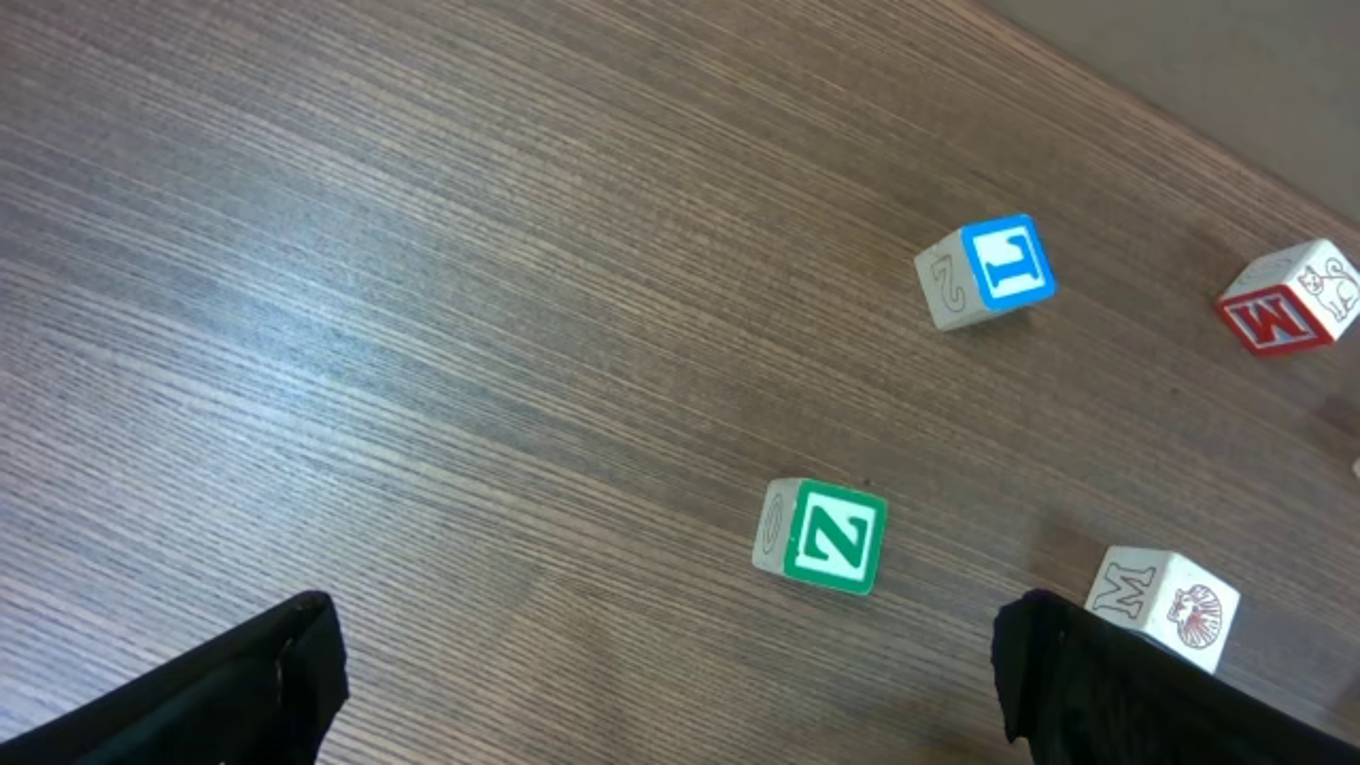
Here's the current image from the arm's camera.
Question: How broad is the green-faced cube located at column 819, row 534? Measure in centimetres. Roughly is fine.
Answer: Roughly 4 centimetres.

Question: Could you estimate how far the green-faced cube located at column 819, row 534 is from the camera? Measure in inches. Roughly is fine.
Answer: Roughly 8 inches.

